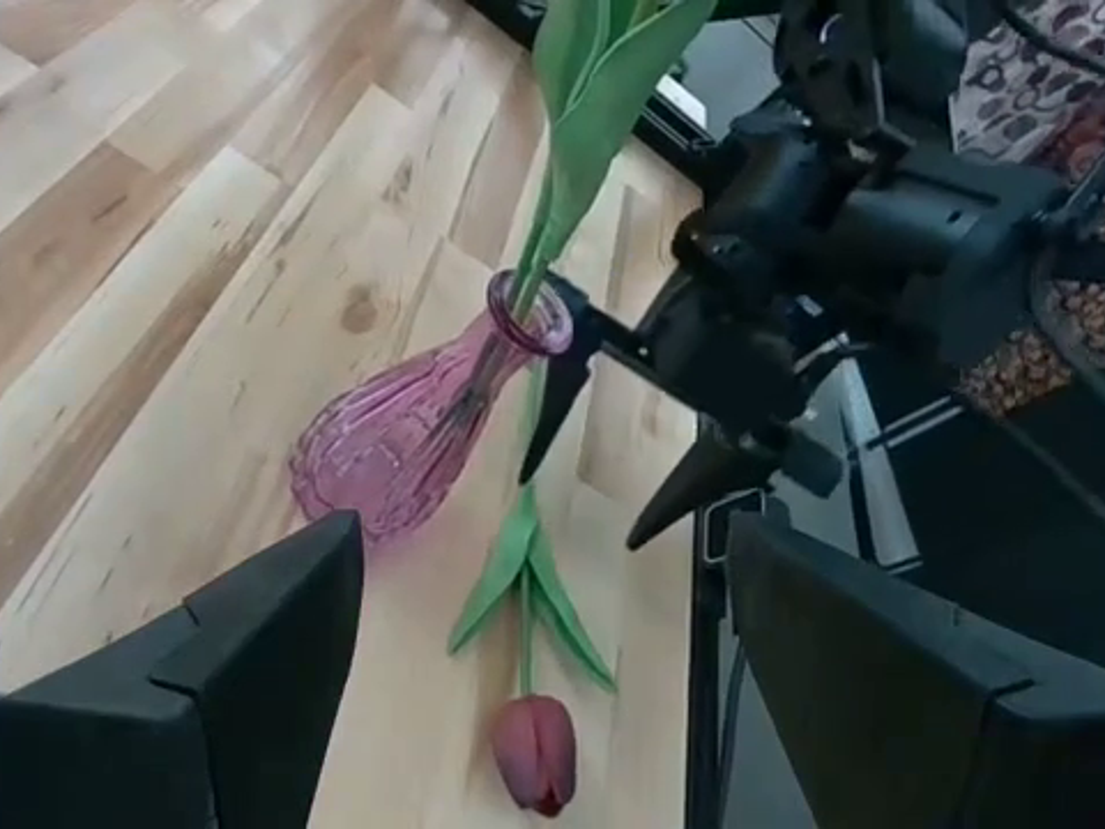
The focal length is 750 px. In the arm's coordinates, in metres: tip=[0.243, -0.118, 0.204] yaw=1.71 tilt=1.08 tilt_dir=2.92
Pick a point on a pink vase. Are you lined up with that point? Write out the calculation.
Pink vase: at (380, 452)
Spot straight below the gripper: (168, 785)
Gap right in the image: about 0.040 m
Gap up in the image: about 0.119 m
Image right, in the arm's axes = (cos(yaw), sin(yaw)) = (cos(1.71), sin(1.71)) = (-0.139, 0.990)
Image up, in the arm's axes = (-sin(yaw), cos(yaw)) = (-0.990, -0.139)
Move = gap right * image right + gap up * image up = 0.040 * (-0.139, 0.990) + 0.119 * (-0.990, -0.139) = (-0.123, 0.023) m
Goal = tip + move = (0.243, -0.118) + (-0.123, 0.023) = (0.120, -0.095) m
Distance to move = sqrt((-0.123)^2 + 0.023^2) = 0.125 m
Lined up (within 0.02 m)? 0.125 >= 0.02, so no
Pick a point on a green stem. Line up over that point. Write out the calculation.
Green stem: at (523, 576)
Spot straight below the gripper: (168, 785)
Gap right in the image: about 0.154 m
Gap up in the image: about 0.115 m
Image right, in the arm's axes = (cos(yaw), sin(yaw)) = (cos(1.71), sin(1.71)) = (-0.139, 0.990)
Image up, in the arm's axes = (-sin(yaw), cos(yaw)) = (-0.990, -0.139)
Move = gap right * image right + gap up * image up = 0.154 * (-0.139, 0.990) + 0.115 * (-0.990, -0.139) = (-0.135, 0.136) m
Goal = tip + move = (0.243, -0.118) + (-0.135, 0.136) = (0.108, 0.018) m
Distance to move = sqrt((-0.135)^2 + 0.136^2) = 0.192 m
Lined up to begin with (within 0.02 m)? 0.192 >= 0.02, so no
